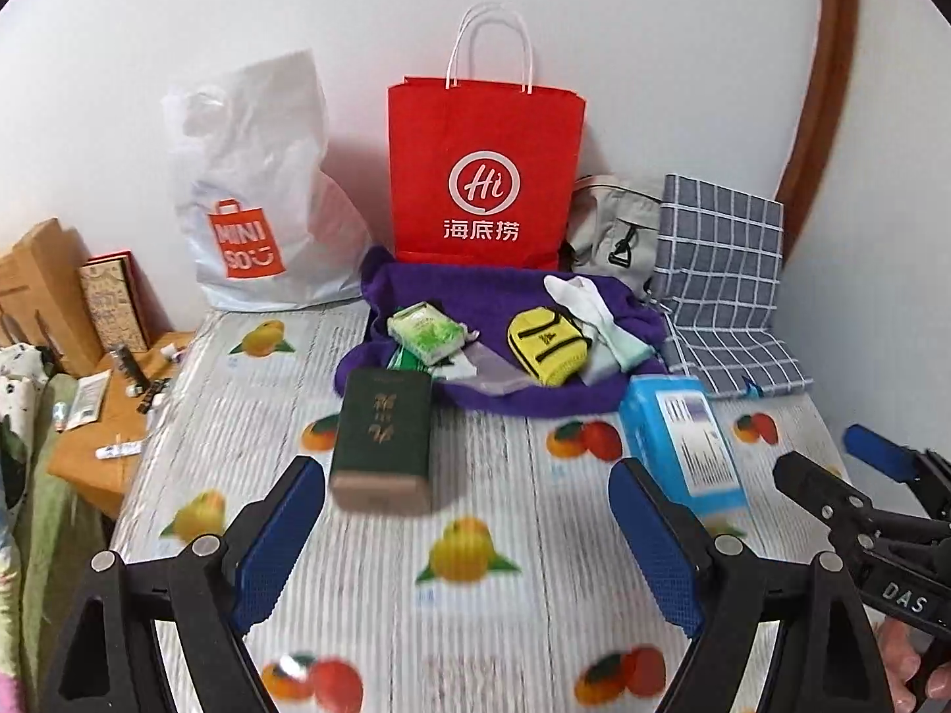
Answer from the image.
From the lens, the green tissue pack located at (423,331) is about 43 cm away.
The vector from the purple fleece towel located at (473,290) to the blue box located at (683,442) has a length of 33 cm.
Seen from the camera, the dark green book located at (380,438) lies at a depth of 32 cm.
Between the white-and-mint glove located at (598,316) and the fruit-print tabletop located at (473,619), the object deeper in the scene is the white-and-mint glove.
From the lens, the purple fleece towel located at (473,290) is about 54 cm away.
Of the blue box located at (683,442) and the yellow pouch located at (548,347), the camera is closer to the blue box.
